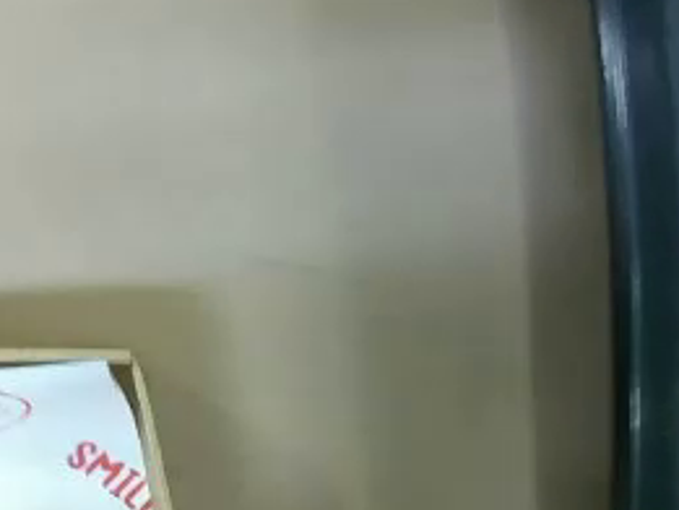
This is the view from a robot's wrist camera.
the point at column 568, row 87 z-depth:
152 millimetres
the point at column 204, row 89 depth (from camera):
151 millimetres
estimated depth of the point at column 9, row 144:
152 millimetres
